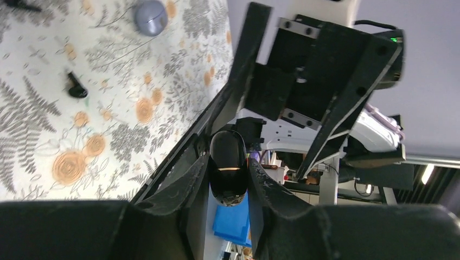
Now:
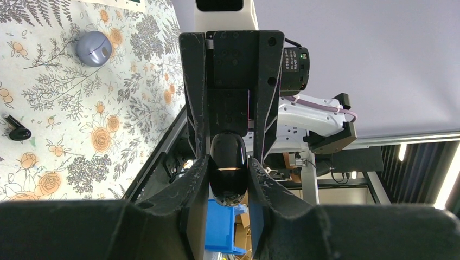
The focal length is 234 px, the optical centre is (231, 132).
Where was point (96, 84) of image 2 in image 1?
[148, 54]
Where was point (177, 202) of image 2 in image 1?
on the gripper
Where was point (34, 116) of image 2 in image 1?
[91, 76]
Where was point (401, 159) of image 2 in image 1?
[425, 181]
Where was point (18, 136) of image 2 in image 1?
[76, 94]
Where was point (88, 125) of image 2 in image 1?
[135, 94]
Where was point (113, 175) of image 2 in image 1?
[149, 148]
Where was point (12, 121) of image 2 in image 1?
[72, 77]
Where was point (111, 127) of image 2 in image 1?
[154, 99]
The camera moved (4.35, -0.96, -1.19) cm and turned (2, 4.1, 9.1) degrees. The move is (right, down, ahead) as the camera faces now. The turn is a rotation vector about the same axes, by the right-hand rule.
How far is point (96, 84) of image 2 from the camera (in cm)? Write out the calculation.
Match in image 1: (148, 54)
Lens distortion: small
Corrected for the turn = (148, 54) rotated by (-2, -4.1, -9.1) degrees = (119, 76)
Parallax in x = 119 - 96 = 23 px
Pixels from centre = 119 - 231 = -112 px
Depth = (focal length * move right - pixels from centre * move ahead) / parallax = (234 * 4.35 - (-112) * (-1.19)) / 23 = (1017.9 - 133.28) / 23 = 884.62 / 23 = 38.5 cm
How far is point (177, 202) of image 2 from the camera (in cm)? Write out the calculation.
Match in image 1: it moves with the camera, so can't triangulate
Estimated depth ≈ 7.6 cm
